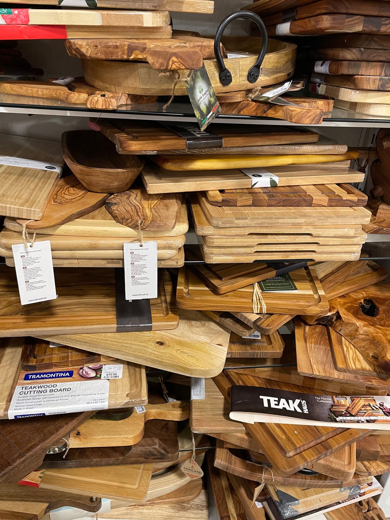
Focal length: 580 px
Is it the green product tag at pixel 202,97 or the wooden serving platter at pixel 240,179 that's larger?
the wooden serving platter

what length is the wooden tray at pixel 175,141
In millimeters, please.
432 mm

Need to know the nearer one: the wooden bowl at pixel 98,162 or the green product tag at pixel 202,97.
the green product tag

